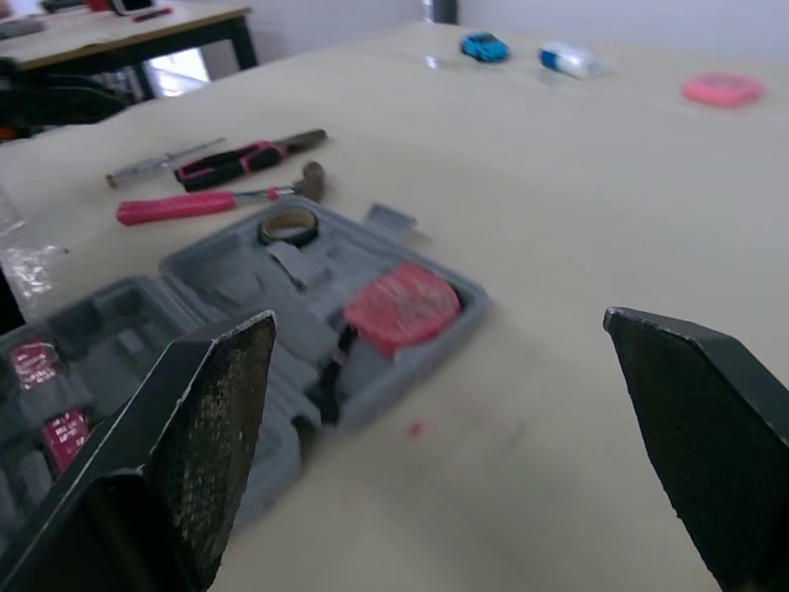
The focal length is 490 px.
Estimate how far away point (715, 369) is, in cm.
6.7
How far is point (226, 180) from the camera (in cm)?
46.8
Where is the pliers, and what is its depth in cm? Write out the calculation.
Position in the image: (223, 167)
Edge pixels: (179, 181), (324, 133)
Size in the image = √((324 − 179)² + (181 − 133)²) = 153 px
Real size ≈ 15.4 cm
Depth = focal length × real size / size in the image = 490 × 15.4 / 153 = 49.3 cm
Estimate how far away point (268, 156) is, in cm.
47.8
